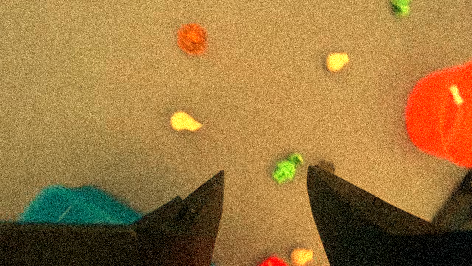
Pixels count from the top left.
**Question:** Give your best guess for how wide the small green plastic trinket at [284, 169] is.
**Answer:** roughly 2.1 centimeters

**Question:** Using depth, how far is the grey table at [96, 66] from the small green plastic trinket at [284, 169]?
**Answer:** roughly 18.3 centimeters

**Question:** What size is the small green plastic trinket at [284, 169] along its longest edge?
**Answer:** roughly 3.5 centimeters

